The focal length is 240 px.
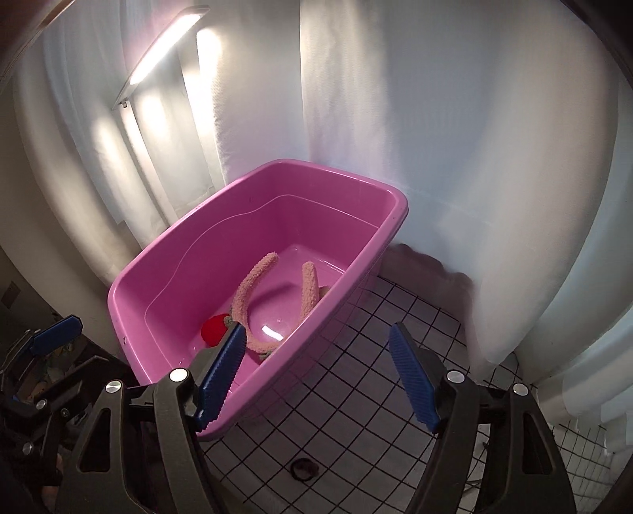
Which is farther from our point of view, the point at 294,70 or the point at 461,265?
the point at 461,265

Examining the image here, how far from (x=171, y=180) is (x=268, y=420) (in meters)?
0.555

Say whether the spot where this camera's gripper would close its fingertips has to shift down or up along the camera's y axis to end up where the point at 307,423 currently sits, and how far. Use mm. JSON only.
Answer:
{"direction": "down", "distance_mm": 178}

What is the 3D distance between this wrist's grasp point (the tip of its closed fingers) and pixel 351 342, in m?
0.254

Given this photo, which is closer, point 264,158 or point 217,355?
point 217,355

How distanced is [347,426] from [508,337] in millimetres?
236

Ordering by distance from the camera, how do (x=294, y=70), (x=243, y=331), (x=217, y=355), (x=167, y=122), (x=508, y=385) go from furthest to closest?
(x=167, y=122) → (x=508, y=385) → (x=294, y=70) → (x=243, y=331) → (x=217, y=355)

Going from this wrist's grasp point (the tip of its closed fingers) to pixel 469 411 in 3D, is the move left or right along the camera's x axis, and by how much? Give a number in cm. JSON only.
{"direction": "right", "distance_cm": 4.5}

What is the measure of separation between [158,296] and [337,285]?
26.9cm

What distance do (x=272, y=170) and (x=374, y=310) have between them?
29.0cm

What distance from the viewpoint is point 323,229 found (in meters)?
0.426

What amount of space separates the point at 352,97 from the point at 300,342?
0.266m

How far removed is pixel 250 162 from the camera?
356 millimetres

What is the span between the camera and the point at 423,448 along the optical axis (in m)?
0.245

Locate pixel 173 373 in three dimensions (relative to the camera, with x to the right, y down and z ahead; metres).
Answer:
(-0.052, 0.037, 0.071)

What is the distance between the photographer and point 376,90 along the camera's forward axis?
0.663 feet

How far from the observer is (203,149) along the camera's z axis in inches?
17.58

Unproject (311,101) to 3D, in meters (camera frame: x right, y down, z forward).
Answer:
(-0.009, -0.226, 0.271)

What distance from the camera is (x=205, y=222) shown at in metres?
0.330

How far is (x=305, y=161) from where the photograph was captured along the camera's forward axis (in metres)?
0.364

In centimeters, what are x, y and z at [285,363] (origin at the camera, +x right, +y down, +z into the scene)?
(-2.4, 6.9, 16.8)

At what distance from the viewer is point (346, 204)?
358mm

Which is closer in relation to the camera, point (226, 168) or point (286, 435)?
point (286, 435)

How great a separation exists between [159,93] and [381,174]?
1.637ft

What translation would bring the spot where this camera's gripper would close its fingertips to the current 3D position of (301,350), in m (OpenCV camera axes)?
(-0.014, 0.025, 0.049)

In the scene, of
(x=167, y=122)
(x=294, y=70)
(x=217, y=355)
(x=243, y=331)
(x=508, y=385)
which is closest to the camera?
(x=217, y=355)

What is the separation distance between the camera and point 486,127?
183 millimetres
